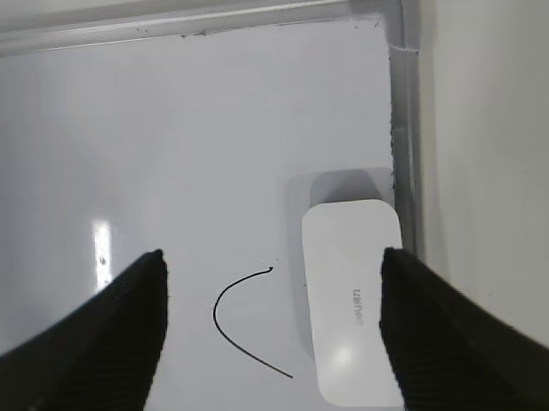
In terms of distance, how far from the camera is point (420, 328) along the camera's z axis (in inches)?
3.71

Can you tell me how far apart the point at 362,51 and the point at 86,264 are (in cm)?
26.1

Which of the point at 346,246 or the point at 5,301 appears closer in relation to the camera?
the point at 346,246

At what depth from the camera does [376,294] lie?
303mm

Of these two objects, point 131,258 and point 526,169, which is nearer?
point 526,169

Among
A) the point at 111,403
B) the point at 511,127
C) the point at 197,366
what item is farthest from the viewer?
the point at 197,366

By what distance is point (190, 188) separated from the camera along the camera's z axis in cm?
32.4

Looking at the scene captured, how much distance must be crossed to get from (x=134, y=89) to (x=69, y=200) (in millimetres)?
101

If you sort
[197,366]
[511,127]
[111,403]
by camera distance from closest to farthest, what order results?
[111,403]
[511,127]
[197,366]

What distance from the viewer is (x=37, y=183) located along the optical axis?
34.7 cm

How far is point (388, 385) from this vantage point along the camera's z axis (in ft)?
1.001

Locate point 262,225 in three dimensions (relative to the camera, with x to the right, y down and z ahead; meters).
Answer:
(-0.009, 0.014, 0.315)

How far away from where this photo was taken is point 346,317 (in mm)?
308

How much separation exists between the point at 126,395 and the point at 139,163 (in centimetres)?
25.6

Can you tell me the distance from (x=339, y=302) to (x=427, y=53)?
0.181m

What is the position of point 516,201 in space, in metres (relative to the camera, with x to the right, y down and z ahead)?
(0.161, -0.003, 0.292)

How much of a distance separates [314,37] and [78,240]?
0.236m

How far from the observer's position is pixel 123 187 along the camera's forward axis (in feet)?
1.093

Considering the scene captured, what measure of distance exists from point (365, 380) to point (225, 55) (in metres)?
0.248

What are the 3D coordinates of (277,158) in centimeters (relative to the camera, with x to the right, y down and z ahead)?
(0.2, -3.4, 31.0)

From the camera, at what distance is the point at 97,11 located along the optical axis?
32.5 cm

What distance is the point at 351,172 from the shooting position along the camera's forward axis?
0.301m

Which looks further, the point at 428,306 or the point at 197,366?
the point at 197,366
